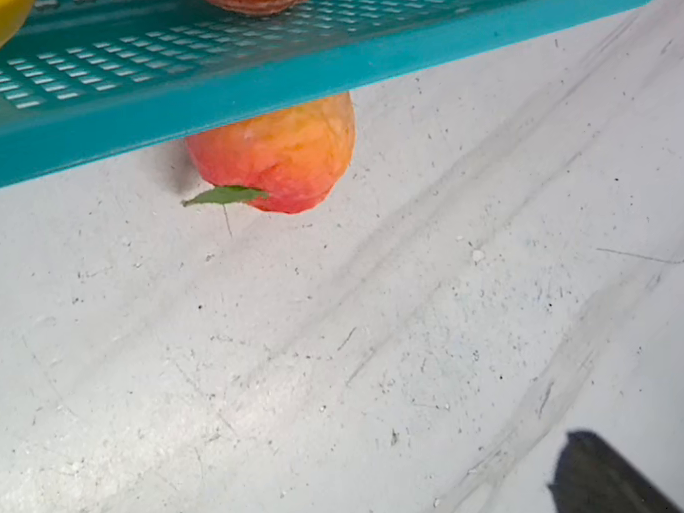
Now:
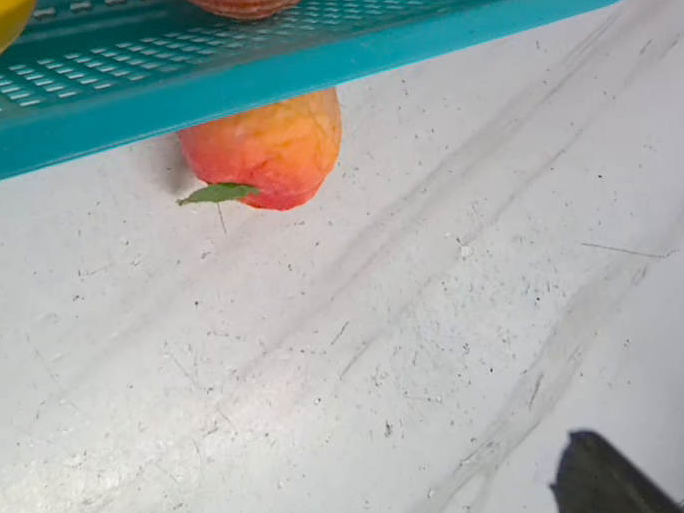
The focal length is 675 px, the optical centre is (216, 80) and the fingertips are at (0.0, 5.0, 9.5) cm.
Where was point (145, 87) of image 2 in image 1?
[152, 90]
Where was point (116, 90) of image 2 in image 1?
[121, 92]
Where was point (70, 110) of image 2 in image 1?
[72, 114]
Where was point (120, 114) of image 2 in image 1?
[125, 118]
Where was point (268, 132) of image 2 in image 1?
[279, 135]
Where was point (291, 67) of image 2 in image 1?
[305, 70]
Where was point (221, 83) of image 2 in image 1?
[232, 86]
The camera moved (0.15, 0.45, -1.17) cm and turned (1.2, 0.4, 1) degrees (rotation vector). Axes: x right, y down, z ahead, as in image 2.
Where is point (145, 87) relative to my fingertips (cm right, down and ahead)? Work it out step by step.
Same point in image 1: (152, 90)
Lens distortion: small
Corrected for the turn = (152, 90) rotated by (-1.2, -0.4, -1) degrees = (148, 105)
Disparity in y = 105 − 87 = 18 px
Pixels from centre = 105 − 80 = 25 px
Depth = (focal length × move down − pixels from centre × move ahead) / disparity = (675 × 0.45 − 25 × (-1.17)) / 18 = (303.75 − (-29.25)) / 18 = 333 / 18 = 18.5 cm
Right of the camera = (x − centre x) × depth / focal length = (145 − 216) × 18.5 / 675 = -1.9 cm
Down from the camera = (y − centre y) × depth / focal length = (87 − 80) × 18.5 / 675 = 0.2 cm
From the fingertips = (right, down, depth) − fingertips = (-1.9, 0.2, 18.5) − (0.0, 5.0, 9.5) = (-1.9, -4.8, 9.0) cm
Between the fingers? no
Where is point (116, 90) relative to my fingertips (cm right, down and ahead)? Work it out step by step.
Same point in image 1: (121, 92)
Lens distortion: small
Corrected for the turn = (121, 92) rotated by (-1.2, -0.4, -1) degrees = (116, 108)
Disparity in y = 108 − 90 = 18 px
Pixels from centre = 108 − 80 = 28 px
Depth = (focal length × move down − pixels from centre × move ahead) / disparity = (675 × 0.45 − 28 × (-1.17)) / 18 = (303.75 − (-32.76)) / 18 = 336.51 / 18 = 18.7 cm
Right of the camera = (x − centre x) × depth / focal length = (116 − 216) × 18.7 / 675 = -2.8 cm
Down from the camera = (y − centre y) × depth / focal length = (90 − 80) × 18.7 / 675 = 0.3 cm
From the fingertips = (right, down, depth) − fingertips = (-2.8, 0.3, 18.7) − (0.0, 5.0, 9.5) = (-2.8, -4.7, 9.2) cm
Between the fingers? no
